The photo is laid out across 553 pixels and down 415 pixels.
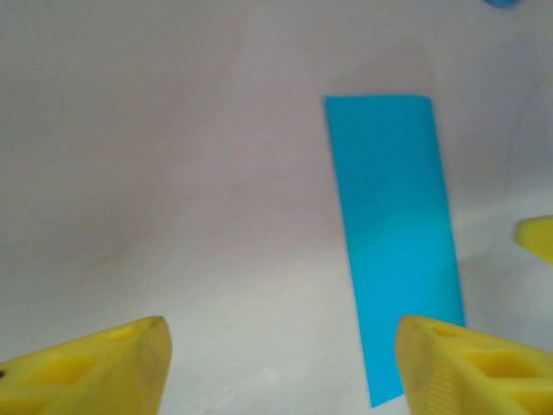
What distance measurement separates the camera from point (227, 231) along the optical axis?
0.580 feet

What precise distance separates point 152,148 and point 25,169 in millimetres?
51

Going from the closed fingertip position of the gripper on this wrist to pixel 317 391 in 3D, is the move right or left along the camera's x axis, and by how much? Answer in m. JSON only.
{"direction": "right", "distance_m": 0.022}

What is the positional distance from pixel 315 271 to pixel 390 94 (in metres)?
0.14

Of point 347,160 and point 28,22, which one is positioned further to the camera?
point 347,160

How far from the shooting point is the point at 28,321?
0.440ft

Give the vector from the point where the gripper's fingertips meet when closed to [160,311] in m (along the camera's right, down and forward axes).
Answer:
(-0.056, 0.014, 0.064)

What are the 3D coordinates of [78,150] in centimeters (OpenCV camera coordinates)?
(-8.7, -2.5, 14.7)

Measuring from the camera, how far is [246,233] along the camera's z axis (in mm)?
182

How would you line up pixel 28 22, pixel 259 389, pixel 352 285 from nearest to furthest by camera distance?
pixel 28 22, pixel 259 389, pixel 352 285

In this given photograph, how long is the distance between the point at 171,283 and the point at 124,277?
0.069 ft

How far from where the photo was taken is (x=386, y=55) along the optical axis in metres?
0.24

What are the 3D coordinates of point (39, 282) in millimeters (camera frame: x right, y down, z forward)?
(-97, 31, 137)

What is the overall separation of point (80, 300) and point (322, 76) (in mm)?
181

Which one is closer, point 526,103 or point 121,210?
point 121,210

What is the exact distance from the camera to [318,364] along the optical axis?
7.71 inches

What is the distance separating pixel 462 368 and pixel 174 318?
0.427 ft

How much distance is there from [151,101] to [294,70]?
0.288 feet

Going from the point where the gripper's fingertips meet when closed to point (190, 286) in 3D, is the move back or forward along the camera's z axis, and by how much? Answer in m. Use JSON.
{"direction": "forward", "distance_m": 0.072}

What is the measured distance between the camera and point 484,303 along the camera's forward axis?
0.27 meters

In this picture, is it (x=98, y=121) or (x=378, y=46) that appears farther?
(x=378, y=46)

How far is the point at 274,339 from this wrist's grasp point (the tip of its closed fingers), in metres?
0.10

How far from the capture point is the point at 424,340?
77 millimetres

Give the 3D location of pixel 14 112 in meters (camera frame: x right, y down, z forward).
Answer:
(-0.108, -0.039, 0.138)

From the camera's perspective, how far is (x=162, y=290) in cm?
15.9

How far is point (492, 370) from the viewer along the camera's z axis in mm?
72

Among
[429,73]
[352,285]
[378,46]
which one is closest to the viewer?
[352,285]
